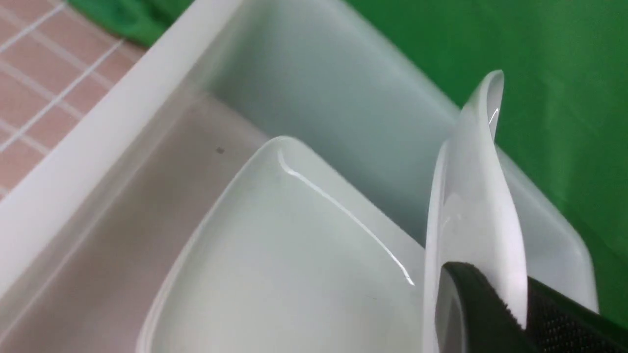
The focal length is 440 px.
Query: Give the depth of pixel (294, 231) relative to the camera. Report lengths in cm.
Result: 36.0
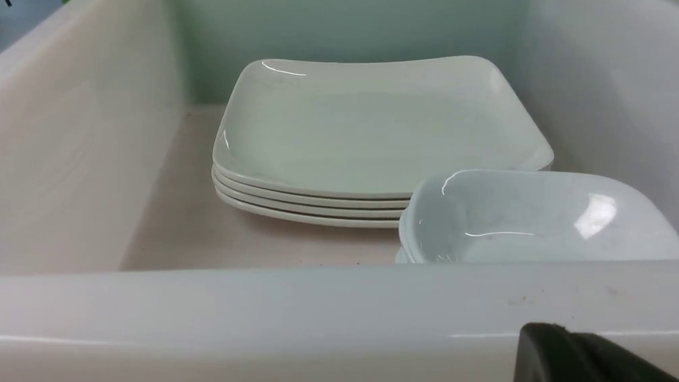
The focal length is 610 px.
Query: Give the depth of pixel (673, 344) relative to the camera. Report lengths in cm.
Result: 14.0
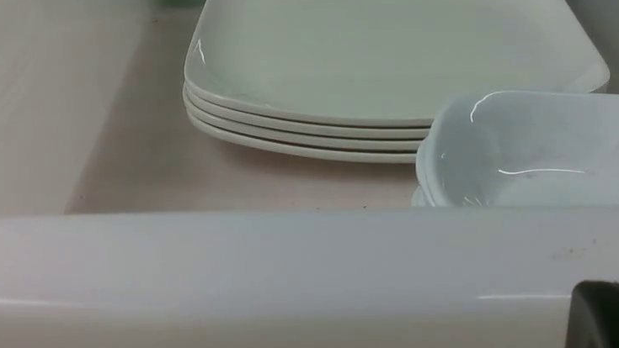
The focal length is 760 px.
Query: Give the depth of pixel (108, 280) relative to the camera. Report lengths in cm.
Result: 14.8
